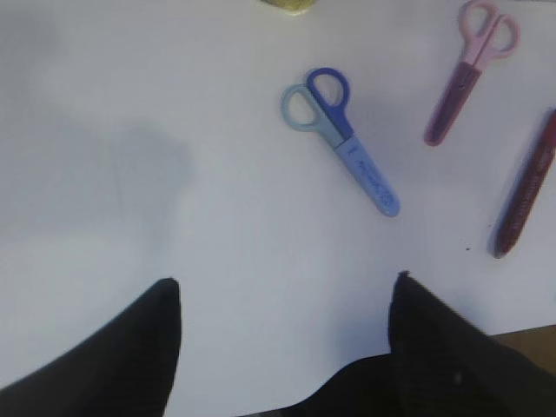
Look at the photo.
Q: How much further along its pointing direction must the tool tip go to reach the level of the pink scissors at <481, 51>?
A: approximately 25.3 cm
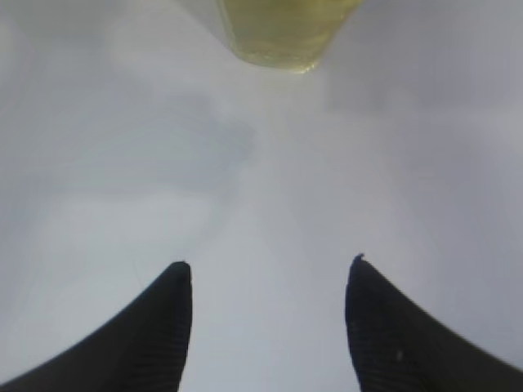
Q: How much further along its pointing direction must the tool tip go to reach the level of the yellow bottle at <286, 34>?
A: approximately 8.8 cm
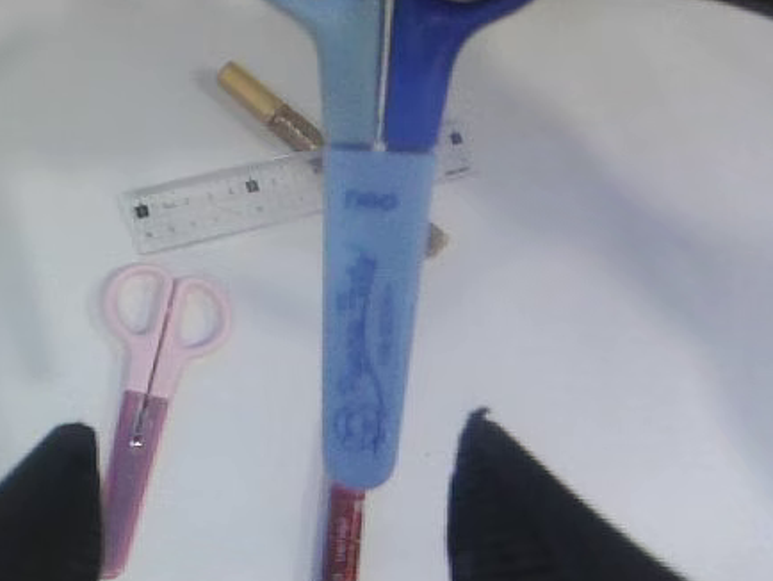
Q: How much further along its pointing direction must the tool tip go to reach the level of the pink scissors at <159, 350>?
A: approximately 21.2 cm
